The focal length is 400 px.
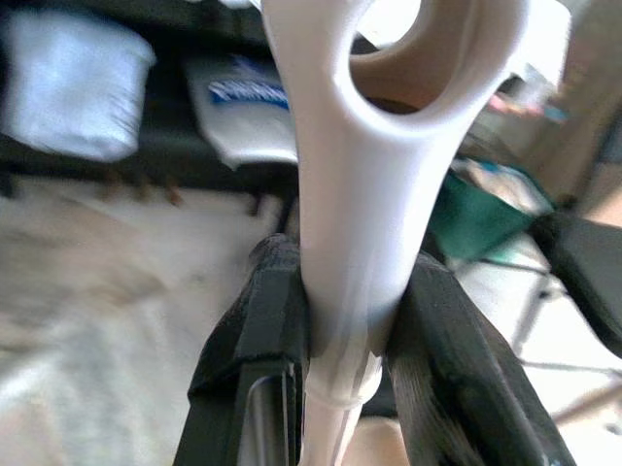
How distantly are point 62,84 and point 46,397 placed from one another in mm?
614

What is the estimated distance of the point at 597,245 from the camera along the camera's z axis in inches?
36.33

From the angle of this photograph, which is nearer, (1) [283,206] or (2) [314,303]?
(2) [314,303]

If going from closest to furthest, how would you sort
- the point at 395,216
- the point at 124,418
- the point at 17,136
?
the point at 395,216 < the point at 17,136 < the point at 124,418

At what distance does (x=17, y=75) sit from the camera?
584 millimetres

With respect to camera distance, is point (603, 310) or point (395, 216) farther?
point (603, 310)

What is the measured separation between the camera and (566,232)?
2.939 ft

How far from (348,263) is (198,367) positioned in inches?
1.17

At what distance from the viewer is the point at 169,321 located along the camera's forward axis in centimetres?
93.1

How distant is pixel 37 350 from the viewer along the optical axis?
2.726 ft

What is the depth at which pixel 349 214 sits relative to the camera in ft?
0.197

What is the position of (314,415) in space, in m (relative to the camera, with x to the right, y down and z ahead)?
(0.001, 0.052, 0.112)

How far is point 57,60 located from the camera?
60.0 centimetres

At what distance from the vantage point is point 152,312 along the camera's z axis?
936mm

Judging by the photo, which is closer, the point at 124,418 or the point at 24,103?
the point at 24,103

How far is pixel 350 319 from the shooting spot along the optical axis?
7.4 centimetres

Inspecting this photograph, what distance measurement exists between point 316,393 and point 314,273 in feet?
0.149

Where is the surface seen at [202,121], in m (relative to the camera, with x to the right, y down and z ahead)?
(-0.193, -0.197, 0.697)

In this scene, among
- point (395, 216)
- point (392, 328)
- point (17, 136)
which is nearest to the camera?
point (395, 216)

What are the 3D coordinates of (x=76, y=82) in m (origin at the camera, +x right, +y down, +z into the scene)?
(-0.364, -0.233, 0.605)

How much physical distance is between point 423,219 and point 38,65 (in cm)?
71.9

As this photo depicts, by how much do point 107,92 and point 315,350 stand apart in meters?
0.669

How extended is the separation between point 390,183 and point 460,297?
26mm
